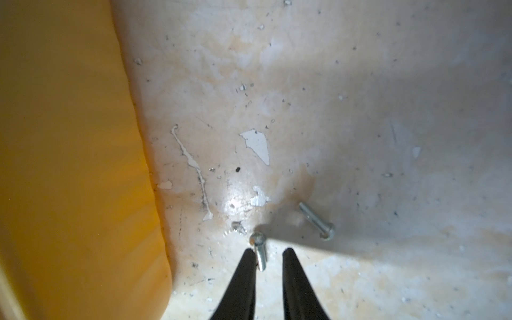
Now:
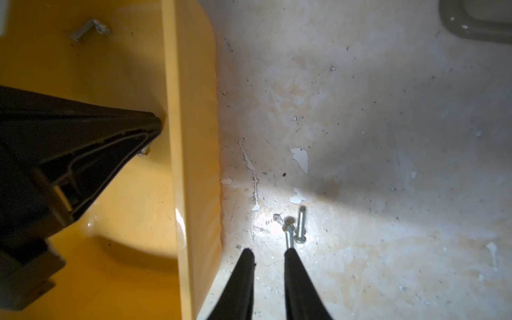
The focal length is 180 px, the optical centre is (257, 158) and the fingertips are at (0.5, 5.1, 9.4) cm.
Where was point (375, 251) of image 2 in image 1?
[367, 258]
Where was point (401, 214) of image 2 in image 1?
[401, 208]
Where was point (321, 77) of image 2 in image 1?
[271, 19]
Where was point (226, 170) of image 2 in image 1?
[161, 171]
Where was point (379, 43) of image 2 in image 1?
out of view
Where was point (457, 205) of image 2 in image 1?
[479, 188]
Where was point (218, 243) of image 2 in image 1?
[162, 265]
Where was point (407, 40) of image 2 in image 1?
out of view
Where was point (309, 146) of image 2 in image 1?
[267, 126]
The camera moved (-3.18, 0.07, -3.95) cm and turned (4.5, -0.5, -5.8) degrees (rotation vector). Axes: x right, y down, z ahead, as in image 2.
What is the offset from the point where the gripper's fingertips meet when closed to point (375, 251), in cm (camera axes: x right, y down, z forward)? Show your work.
In image 1: (367, 258)
Lens distortion: small
Corrected for the turn = (367, 258) rotated by (-4.5, 0.5, 5.8) degrees = (363, 290)
Parallax in y = 290 − 251 = 39 px
Pixels from centre = 290 − 158 = 132 px
Depth = (focal length × move down − pixels from centre × move ahead) ÷ parallax = (180 × 0.07 − 132 × (-3.95)) ÷ 39 = (12.6 − (-521.4)) ÷ 39 = 534 ÷ 39 = 13.7 cm
Right of the camera ≈ 8.9 cm
Down from the camera ≈ 6.7 cm
Offset = (right, down, depth) − fingertips = (8.9, 6.7, 13.7) − (0.5, 5.1, 9.4) = (8.4, 1.6, 4.3) cm
If I closed now, would that point be between the fingertips? no
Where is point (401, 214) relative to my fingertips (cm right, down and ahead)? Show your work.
In image 1: (401, 208)
Lens distortion: small
Corrected for the turn = (401, 208) rotated by (-4.5, 0.5, 5.8) degrees = (401, 239)
Parallax in y = 239 − 214 = 25 px
Pixels from centre = 239 − 158 = 81 px
Depth = (focal length × move down − pixels from centre × move ahead) ÷ parallax = (180 × 0.07 − 81 × (-3.95)) ÷ 25 = (12.6 − (-319.95)) ÷ 25 = 332.55 ÷ 25 = 13.3 cm
Right of the camera ≈ 10.7 cm
Down from the camera ≈ 3.9 cm
Offset = (right, down, depth) − fingertips = (10.7, 3.9, 13.3) − (0.5, 5.1, 9.4) = (10.2, -1.2, 3.9) cm
If I closed now, would that point be between the fingertips? no
